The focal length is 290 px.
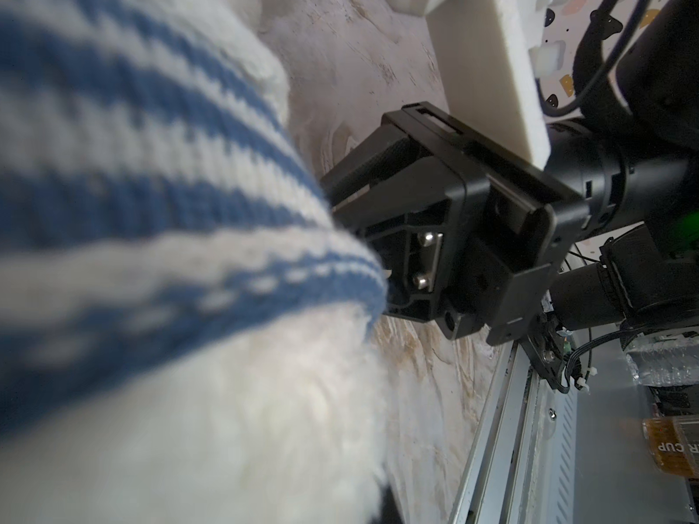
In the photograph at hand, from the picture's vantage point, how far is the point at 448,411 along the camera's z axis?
7.38 inches

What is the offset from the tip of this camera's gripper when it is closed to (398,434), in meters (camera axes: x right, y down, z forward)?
(0.026, 0.033, 0.064)

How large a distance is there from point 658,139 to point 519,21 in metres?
0.083

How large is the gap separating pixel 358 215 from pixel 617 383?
583 mm

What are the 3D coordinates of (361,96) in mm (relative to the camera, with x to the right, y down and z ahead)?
(10, -130, 256)

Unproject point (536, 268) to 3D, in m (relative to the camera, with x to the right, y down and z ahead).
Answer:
(0.061, 0.002, 0.094)

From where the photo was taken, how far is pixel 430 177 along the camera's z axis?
101 millimetres

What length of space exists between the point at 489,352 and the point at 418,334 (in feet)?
0.308

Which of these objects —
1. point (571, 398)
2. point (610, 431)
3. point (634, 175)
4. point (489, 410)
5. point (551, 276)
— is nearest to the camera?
point (551, 276)

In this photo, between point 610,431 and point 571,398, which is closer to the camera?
point 571,398

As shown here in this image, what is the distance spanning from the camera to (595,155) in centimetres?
12.3

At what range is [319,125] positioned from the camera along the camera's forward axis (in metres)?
0.206

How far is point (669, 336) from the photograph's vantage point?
1.675 feet

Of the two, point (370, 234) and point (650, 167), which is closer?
point (370, 234)

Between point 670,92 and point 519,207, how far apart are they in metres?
0.074

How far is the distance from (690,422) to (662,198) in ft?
1.770

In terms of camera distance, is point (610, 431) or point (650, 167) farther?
point (610, 431)

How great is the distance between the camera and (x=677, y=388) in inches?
21.37

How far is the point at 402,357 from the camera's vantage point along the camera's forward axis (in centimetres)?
17.9

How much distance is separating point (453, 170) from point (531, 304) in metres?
0.054

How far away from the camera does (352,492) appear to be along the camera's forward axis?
62mm

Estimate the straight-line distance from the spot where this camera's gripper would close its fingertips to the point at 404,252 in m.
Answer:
0.066

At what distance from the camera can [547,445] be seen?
24.9 cm

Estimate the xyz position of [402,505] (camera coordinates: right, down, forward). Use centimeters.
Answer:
(2.7, 11.5, 14.2)

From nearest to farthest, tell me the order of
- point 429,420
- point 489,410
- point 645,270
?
point 429,420 < point 489,410 < point 645,270

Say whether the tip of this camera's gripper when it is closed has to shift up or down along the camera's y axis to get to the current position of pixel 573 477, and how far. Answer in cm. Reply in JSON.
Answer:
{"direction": "down", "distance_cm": 13.1}
